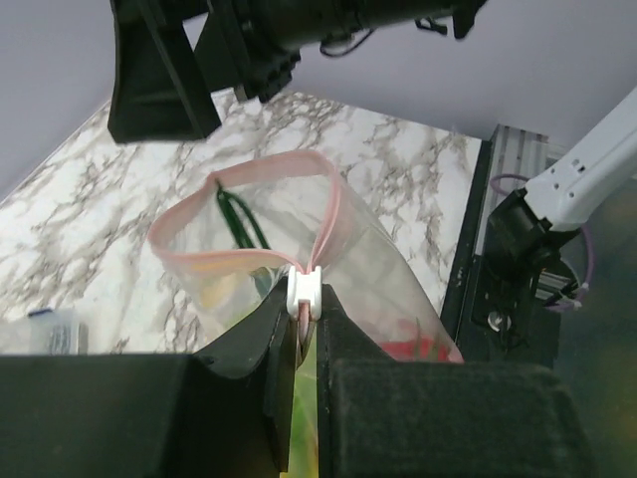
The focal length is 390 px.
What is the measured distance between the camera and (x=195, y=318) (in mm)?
525

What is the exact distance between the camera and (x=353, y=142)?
71.0 centimetres

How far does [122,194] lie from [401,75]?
1.748 ft

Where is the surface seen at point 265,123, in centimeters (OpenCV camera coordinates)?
(-10.6, -22.6, 73.6)

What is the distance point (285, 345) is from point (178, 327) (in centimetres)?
46.5

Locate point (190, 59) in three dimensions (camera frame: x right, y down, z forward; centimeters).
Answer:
(-6.2, -8.8, 18.5)

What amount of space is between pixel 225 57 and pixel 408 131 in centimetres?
57.9

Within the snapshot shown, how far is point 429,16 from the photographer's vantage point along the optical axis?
0.189 metres

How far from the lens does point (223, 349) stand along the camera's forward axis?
3.27 inches

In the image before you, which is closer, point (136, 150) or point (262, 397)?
point (262, 397)

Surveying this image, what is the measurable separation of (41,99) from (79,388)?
807 mm

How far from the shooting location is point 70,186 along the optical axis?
2.125 ft

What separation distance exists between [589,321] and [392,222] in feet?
0.994

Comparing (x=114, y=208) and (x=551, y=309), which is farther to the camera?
(x=114, y=208)

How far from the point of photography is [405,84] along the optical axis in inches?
28.54

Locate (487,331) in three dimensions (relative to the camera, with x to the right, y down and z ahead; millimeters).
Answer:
(222, 117, 519)

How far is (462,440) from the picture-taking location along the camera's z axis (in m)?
0.030

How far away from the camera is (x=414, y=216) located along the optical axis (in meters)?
0.622

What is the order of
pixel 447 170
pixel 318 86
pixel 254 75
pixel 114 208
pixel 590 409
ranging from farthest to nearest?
pixel 318 86, pixel 447 170, pixel 114 208, pixel 590 409, pixel 254 75

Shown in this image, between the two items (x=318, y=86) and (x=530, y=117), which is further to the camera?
(x=318, y=86)

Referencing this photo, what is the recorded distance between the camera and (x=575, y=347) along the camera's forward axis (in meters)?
0.507

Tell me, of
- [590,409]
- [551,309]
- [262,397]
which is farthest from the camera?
[551,309]

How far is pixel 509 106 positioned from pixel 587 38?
0.147 meters
